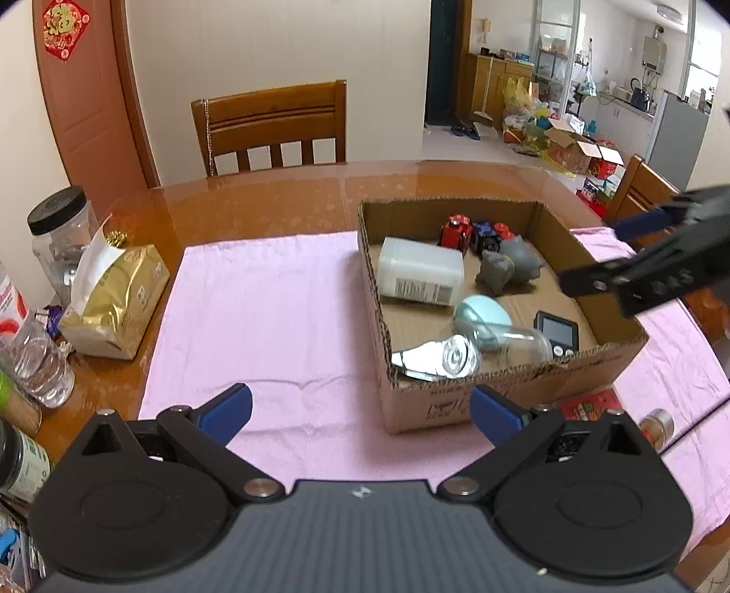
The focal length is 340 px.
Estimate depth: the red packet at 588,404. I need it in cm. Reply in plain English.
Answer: The red packet at 588,404 is at a depth of 25.9 cm.
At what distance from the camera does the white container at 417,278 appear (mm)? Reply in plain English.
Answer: Looking through the camera, the white container at 417,278 is about 309 mm away.
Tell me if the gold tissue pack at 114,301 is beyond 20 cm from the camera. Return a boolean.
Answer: true
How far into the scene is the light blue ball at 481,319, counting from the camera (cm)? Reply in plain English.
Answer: The z-distance from the camera to the light blue ball at 481,319 is 29.3 cm.
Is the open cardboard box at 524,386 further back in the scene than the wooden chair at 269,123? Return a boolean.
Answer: false
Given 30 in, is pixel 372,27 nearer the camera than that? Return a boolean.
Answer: false
